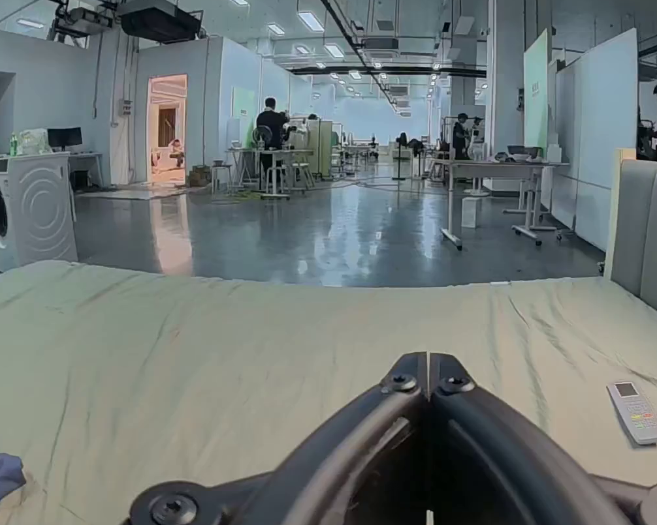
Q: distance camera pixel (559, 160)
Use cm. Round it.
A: I'd estimate 294 cm.
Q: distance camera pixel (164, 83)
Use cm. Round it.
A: I'd estimate 680 cm.
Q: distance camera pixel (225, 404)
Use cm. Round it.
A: I'd estimate 55 cm.
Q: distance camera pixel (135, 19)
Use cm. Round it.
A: I'd estimate 540 cm.
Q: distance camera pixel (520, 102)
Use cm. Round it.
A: I'd estimate 474 cm.
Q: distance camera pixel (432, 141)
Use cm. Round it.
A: I'd estimate 638 cm.
